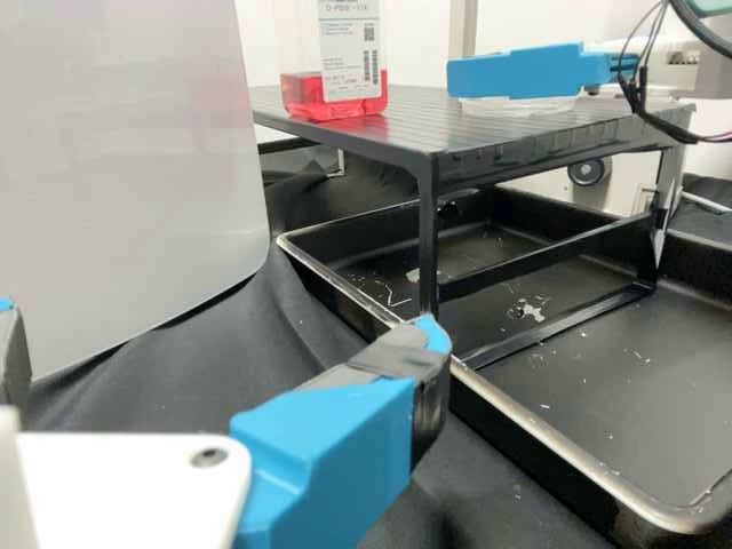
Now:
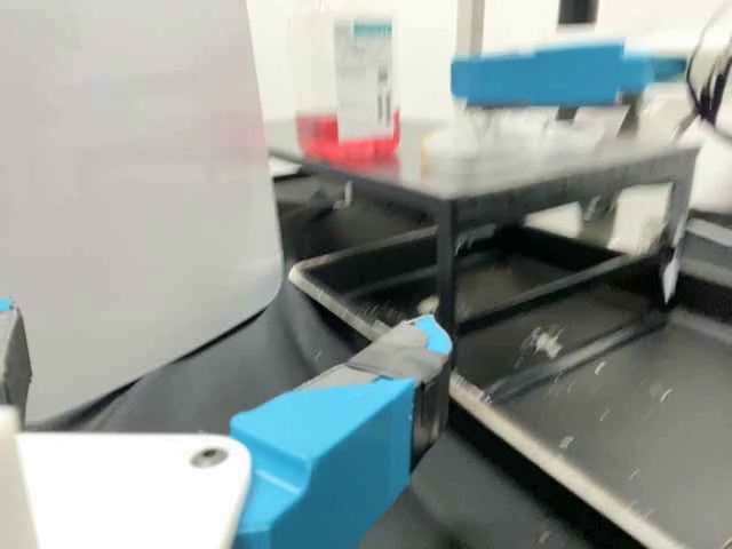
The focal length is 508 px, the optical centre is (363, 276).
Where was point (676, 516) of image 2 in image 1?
[654, 477]
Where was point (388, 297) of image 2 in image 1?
[375, 267]
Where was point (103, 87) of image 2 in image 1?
[74, 39]
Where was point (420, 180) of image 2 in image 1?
[404, 138]
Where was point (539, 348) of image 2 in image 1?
[525, 313]
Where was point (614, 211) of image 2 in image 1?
[607, 180]
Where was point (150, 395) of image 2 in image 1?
[131, 360]
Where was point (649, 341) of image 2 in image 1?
[635, 308]
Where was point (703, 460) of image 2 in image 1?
[685, 423]
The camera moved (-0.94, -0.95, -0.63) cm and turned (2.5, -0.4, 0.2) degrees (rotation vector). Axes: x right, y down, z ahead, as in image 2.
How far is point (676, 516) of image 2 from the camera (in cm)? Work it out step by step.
In image 1: (654, 477)
Lens distortion: small
Corrected for the turn = (654, 477) rotated by (-2.5, 0.4, -0.2) degrees = (665, 503)
Shift in y = 503 - 516 = -13 px
Pixels from centre = 503 - 276 = 227 px
Depth = (focal length · move down - pixels from centre · move ahead) / shift = (508 · (-0.95) - 227 · (-0.63)) / (-13) = (-482.6 - (-143.01)) / (-13) = -339.59 / (-13) = 26.1 cm
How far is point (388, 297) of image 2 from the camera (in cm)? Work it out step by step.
In image 1: (375, 267)
Lens distortion: small
Corrected for the turn = (375, 267) rotated by (-2.5, 0.4, -0.2) degrees = (379, 289)
Shift in x = 379 - 388 = -9 px, too small to triangulate
Depth by eye ≈ 52.2 cm
